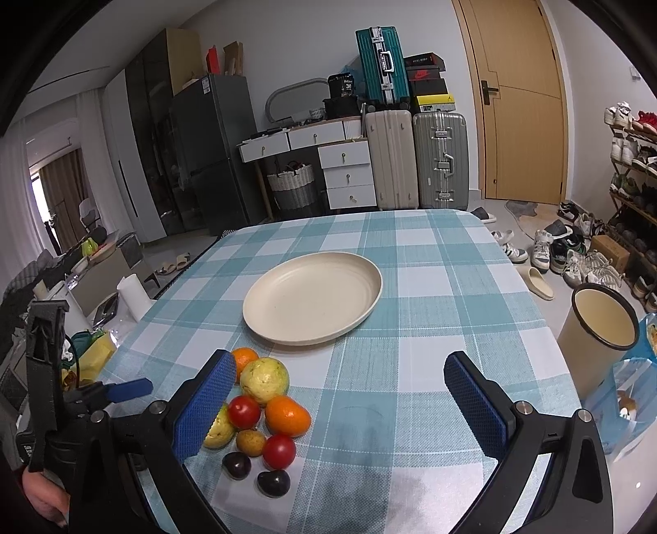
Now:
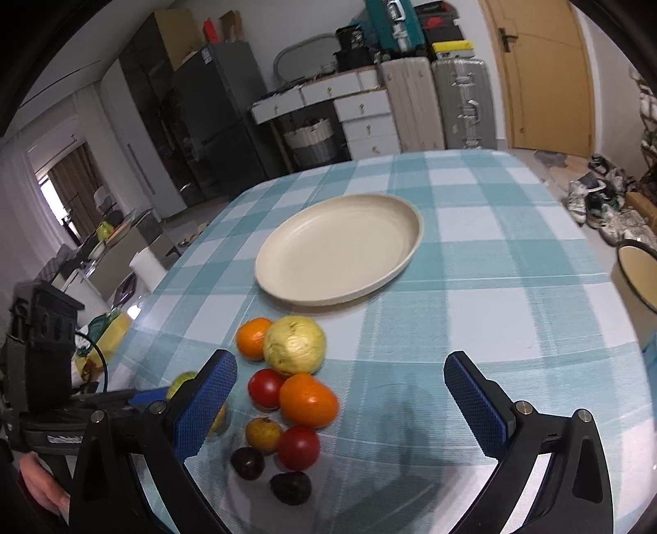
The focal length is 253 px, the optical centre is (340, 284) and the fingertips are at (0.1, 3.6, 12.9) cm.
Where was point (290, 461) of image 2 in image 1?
[273, 461]
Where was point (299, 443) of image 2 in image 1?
[280, 448]
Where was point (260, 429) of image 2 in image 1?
[249, 436]
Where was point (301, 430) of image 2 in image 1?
[281, 438]
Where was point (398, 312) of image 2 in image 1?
[359, 354]
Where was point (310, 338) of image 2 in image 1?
[278, 377]
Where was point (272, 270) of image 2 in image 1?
[256, 313]
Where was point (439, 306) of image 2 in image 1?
[392, 350]
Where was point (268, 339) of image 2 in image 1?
[248, 373]
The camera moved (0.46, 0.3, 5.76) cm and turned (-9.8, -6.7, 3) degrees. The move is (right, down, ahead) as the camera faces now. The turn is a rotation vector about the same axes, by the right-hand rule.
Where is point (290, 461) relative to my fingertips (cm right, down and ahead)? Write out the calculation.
Same point in image 1: (273, 461)
Lens distortion: too large to triangulate
Depth by eye: about 12.1 cm
Right of the camera: about -3.0 cm
Down from the camera: about 10.5 cm
From the fingertips = (right, down, depth) - fingertips = (-3.0, 10.5, 12.1) - (0.1, 3.6, 12.9) = (-3.1, 6.9, -0.8) cm
Would closing now pinch that exact spot? no
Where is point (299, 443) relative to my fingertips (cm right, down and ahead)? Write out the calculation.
Same point in image 1: (280, 448)
Lens distortion: too large to triangulate
Depth by eye: about 12.6 cm
Right of the camera: about -2.4 cm
Down from the camera: about 9.4 cm
From the fingertips = (right, down, depth) - fingertips = (-2.4, 9.4, 12.6) - (0.1, 3.6, 12.9) = (-2.5, 5.8, -0.3) cm
Would closing now pinch that exact spot? no
